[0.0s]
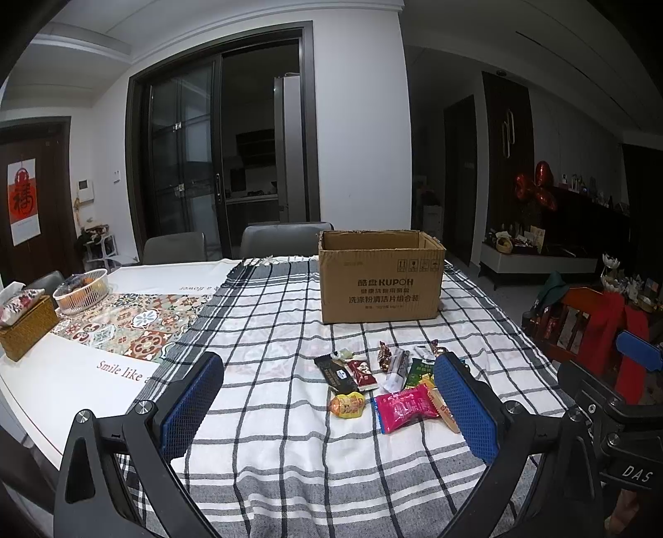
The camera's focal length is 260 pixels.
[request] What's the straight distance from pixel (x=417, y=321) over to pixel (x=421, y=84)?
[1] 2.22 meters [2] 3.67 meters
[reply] 2
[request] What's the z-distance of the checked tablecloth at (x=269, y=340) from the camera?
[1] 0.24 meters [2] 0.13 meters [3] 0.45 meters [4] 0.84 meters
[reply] 3
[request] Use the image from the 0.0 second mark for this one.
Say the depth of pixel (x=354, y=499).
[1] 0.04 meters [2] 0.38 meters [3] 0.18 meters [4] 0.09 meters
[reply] 3
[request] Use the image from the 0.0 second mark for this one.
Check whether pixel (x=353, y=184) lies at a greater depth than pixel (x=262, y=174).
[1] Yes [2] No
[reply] 2
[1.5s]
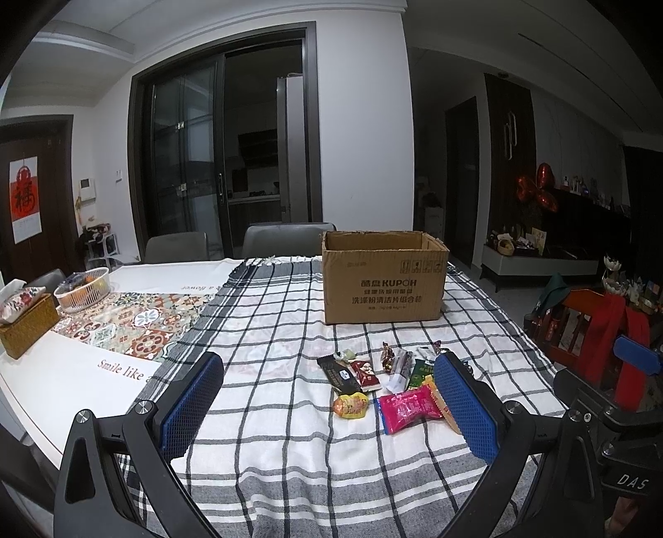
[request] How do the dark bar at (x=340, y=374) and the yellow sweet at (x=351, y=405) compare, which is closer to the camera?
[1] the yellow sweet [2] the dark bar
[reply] 1
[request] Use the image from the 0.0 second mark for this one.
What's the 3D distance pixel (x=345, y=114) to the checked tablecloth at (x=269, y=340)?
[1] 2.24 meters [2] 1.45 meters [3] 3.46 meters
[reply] 2
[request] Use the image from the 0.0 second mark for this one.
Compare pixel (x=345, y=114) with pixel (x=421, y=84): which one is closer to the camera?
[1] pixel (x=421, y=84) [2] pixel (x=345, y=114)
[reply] 2
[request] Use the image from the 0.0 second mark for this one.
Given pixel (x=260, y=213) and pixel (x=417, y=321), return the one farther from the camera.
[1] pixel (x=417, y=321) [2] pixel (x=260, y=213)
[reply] 2
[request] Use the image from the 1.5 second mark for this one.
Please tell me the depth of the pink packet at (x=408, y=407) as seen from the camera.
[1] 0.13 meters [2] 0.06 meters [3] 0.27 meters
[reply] 3
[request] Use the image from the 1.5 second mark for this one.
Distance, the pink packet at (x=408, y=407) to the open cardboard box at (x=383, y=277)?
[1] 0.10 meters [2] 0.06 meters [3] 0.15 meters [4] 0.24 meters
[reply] 4
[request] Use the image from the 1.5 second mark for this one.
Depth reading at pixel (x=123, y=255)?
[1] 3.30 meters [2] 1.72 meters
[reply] 2
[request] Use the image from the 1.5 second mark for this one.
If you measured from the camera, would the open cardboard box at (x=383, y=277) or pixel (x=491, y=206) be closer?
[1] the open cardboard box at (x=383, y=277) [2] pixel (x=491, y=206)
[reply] 1
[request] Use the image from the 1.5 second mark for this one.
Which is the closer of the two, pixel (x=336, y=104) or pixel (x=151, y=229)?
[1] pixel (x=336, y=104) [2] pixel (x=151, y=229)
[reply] 1
